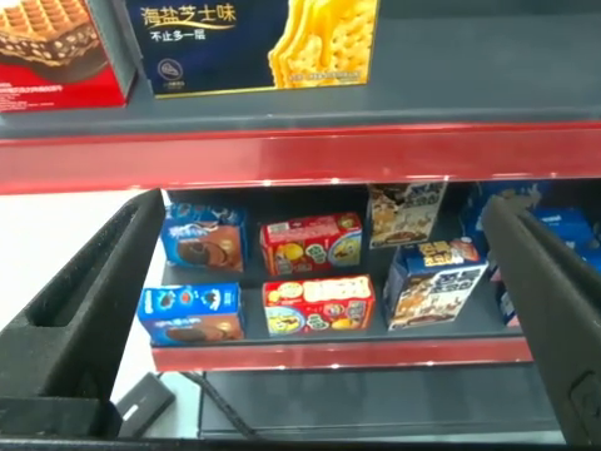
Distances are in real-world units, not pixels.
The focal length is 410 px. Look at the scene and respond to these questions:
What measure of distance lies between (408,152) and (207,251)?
410 mm

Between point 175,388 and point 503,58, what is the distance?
952 mm

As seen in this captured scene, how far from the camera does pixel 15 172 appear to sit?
27.8 cm

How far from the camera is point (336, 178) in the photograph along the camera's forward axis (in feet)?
0.955

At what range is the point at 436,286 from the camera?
539 mm

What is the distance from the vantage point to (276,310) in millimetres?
563

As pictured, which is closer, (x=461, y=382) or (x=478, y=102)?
(x=478, y=102)

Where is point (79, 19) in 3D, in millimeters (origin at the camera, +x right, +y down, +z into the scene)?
(-130, -121, 240)

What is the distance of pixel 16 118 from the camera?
0.280m

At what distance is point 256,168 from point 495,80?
19.1 cm

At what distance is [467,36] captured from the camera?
0.352 m

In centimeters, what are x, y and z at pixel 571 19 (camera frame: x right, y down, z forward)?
(24.4, -18.5, 37.8)

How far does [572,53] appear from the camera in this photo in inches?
13.40

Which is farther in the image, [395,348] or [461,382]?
[461,382]

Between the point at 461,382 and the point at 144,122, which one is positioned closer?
the point at 144,122

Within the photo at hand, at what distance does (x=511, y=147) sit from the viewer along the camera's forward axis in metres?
0.291

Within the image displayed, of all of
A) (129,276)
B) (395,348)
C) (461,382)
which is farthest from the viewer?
(461,382)

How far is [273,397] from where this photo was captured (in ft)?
3.100

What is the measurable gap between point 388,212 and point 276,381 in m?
0.558

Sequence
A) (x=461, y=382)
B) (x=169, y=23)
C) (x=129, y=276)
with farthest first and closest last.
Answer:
(x=461, y=382), (x=169, y=23), (x=129, y=276)

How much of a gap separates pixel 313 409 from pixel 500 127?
821 mm

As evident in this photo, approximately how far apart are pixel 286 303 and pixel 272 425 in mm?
491

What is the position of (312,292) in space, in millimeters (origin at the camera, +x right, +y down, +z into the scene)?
(17, 91, 567)
